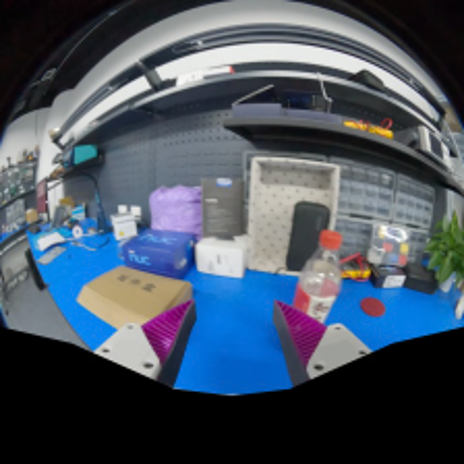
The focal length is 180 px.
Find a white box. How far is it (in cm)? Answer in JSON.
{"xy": [220, 255], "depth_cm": 52.9}
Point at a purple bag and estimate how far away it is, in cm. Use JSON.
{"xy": [177, 208], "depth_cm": 61.4}
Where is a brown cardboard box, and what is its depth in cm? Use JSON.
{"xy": [129, 295], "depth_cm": 32.2}
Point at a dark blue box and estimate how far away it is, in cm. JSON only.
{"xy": [158, 251], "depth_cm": 46.0}
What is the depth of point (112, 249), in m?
0.676
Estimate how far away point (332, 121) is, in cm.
40.6
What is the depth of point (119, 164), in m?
0.971
